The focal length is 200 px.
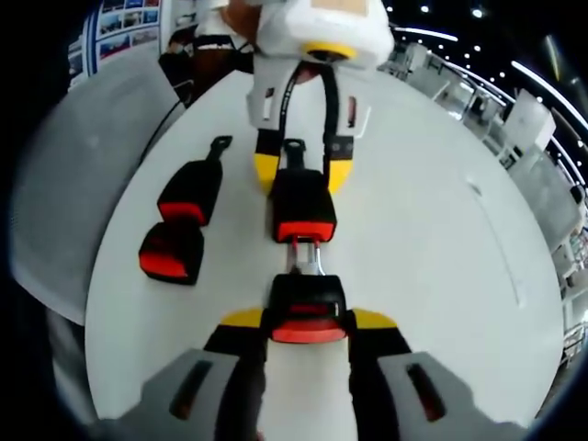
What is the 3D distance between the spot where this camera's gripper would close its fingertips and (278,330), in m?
0.031

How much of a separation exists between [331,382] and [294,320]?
0.063 meters

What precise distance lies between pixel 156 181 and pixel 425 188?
36.3 centimetres

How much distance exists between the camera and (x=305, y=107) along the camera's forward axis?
0.339 meters

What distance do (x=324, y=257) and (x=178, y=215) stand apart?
129 millimetres

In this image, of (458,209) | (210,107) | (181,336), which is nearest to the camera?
(181,336)

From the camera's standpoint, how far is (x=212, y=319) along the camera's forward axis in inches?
4.69

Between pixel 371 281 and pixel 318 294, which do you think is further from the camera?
pixel 371 281

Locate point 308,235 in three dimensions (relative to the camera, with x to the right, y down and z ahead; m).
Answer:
(0.006, 0.009, 0.151)

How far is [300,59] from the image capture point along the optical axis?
9.4cm

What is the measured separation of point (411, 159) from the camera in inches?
10.96

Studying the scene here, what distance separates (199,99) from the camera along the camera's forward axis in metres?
0.343

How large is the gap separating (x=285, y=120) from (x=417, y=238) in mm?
176

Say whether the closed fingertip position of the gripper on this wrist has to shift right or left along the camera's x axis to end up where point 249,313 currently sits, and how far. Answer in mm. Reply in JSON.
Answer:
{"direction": "left", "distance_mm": 32}

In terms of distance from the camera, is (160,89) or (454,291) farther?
(160,89)

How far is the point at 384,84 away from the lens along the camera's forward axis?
0.697m

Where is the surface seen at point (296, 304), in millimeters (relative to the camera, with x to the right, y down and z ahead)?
(-2, 47, 106)

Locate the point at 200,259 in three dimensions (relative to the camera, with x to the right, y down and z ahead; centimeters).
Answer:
(-7.8, 2.8, 13.7)

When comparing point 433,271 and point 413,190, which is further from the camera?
point 413,190

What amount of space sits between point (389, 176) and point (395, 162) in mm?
48

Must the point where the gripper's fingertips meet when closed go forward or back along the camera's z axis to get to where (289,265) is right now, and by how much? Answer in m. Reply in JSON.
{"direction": "forward", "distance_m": 0.027}

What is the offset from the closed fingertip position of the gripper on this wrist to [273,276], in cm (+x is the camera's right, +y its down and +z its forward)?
(-2.5, -2.2, 2.0)

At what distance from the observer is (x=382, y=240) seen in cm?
17.6

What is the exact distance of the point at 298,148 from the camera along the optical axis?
233mm

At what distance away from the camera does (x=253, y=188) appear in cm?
19.4

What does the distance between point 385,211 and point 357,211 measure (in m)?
0.035

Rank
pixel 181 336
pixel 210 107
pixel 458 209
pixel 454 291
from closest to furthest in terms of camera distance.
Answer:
pixel 181 336 < pixel 454 291 < pixel 458 209 < pixel 210 107
